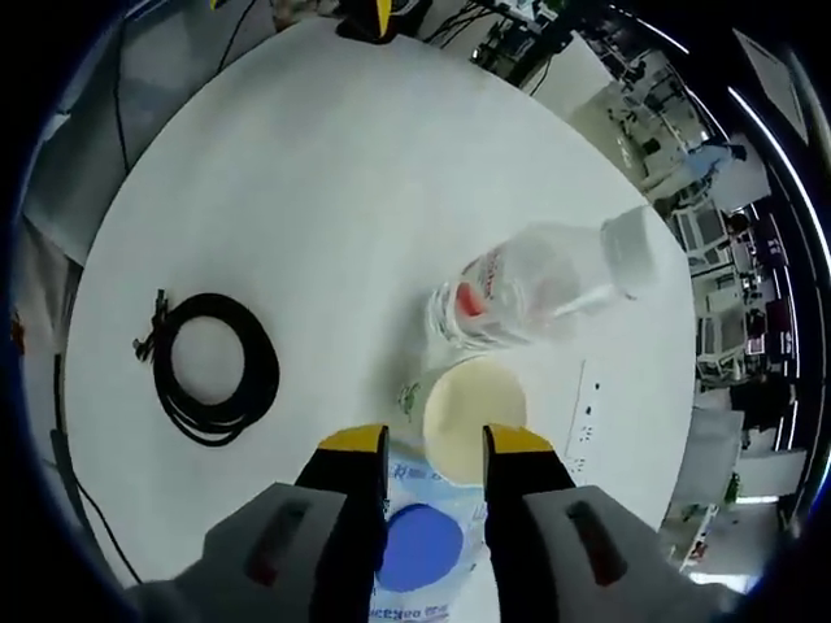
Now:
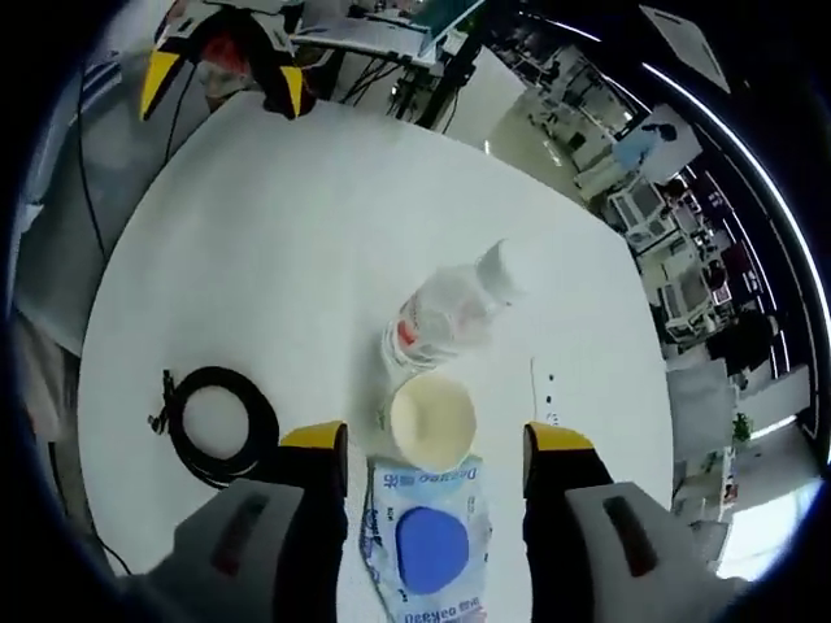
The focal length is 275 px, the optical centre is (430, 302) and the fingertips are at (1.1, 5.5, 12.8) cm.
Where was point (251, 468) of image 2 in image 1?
[237, 422]
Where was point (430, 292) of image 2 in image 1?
[513, 255]
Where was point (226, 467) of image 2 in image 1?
[209, 414]
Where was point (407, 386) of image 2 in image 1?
[456, 368]
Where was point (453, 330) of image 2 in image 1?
[521, 310]
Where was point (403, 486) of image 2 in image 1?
[410, 479]
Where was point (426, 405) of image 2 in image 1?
[468, 393]
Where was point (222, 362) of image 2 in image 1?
[227, 292]
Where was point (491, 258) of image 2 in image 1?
[631, 228]
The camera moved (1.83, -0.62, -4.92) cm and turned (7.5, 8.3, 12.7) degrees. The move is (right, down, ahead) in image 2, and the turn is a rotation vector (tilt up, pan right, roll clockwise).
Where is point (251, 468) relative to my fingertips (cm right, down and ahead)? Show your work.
Same point in image 1: (237, 422)
Lens distortion: too large to triangulate
Depth ≈ 16.2 cm
Right of the camera ≈ -15.0 cm
Down from the camera ≈ 14.0 cm
From the fingertips = (right, down, depth) - fingertips = (-15.0, 14.0, 16.2) - (1.1, 5.5, 12.8) = (-16.1, 8.5, 3.4) cm
Is that point where the fingertips would close? no
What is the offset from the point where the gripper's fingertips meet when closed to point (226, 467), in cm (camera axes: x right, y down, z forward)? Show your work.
Same point in image 1: (209, 414)
Lens distortion: too large to triangulate
Depth ≈ 15.0 cm
Right of the camera ≈ -17.1 cm
Down from the camera ≈ 13.9 cm
From the fingertips = (right, down, depth) - fingertips = (-17.1, 13.9, 15.0) - (1.1, 5.5, 12.8) = (-18.2, 8.4, 2.2) cm
Is that point where the fingertips would close? no
